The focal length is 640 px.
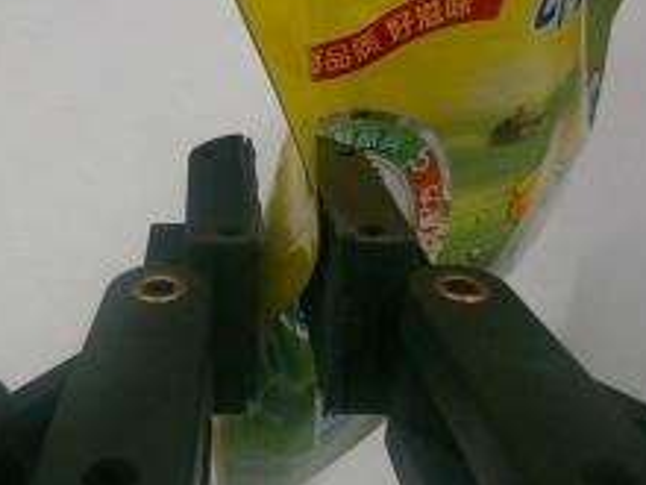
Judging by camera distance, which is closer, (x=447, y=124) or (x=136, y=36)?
(x=447, y=124)

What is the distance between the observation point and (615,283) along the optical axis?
0.276m

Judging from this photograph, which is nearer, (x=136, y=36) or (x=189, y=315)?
(x=189, y=315)

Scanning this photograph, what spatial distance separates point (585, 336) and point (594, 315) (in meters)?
0.011

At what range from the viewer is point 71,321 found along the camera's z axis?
0.253 meters

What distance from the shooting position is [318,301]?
9.3 cm

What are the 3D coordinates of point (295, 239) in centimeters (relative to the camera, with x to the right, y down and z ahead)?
(-0.4, 0.0, 9.3)

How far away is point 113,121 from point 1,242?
0.313ft

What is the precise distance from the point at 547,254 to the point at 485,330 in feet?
0.744

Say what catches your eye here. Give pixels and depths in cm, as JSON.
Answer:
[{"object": "pouch", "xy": [430, 33], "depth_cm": 10.5}]

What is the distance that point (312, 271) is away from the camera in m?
0.094

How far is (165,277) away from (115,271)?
0.208 meters

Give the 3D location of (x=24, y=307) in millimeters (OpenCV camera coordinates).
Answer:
(-126, 28, 257)

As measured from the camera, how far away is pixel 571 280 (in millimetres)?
276

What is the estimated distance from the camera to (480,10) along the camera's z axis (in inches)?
4.12

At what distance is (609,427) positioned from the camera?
59mm

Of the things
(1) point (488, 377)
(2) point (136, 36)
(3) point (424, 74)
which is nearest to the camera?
(1) point (488, 377)

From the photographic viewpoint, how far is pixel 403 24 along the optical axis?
0.103 m
